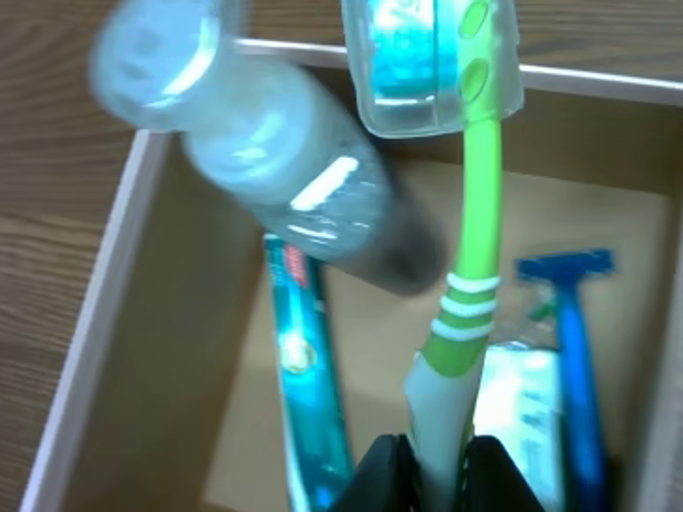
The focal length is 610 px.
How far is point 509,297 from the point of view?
0.264m

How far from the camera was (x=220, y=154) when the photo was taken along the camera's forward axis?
0.177 meters

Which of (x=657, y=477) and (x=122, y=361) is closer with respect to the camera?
(x=657, y=477)

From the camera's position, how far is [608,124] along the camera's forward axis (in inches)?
7.54

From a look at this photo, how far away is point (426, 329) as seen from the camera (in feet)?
0.903

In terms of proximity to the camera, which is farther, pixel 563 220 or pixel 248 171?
pixel 563 220

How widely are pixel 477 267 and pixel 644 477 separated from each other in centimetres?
11.0

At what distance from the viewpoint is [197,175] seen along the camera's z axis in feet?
0.830

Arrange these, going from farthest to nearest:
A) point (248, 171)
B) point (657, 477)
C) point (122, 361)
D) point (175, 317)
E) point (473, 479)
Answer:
point (175, 317) > point (122, 361) > point (248, 171) > point (657, 477) > point (473, 479)

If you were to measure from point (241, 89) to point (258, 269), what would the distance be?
0.513ft

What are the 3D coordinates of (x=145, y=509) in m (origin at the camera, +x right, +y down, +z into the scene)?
(-0.078, 0.103, 0.262)

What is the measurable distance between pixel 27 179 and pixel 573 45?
317 millimetres

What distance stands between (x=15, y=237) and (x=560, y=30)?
0.321 m

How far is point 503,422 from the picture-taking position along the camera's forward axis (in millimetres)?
228

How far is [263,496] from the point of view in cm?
29.0

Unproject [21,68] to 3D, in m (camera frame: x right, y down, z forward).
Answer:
(-0.196, -0.117, 0.406)

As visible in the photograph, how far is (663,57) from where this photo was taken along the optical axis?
0.261m

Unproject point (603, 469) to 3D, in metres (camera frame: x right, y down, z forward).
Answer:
(0.104, 0.085, 0.230)

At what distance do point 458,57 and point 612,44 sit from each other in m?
0.233

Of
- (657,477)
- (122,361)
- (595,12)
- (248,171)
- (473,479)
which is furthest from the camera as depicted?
(595,12)

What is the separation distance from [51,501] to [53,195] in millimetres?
208

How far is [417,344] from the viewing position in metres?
0.275

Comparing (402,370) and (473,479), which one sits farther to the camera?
(402,370)
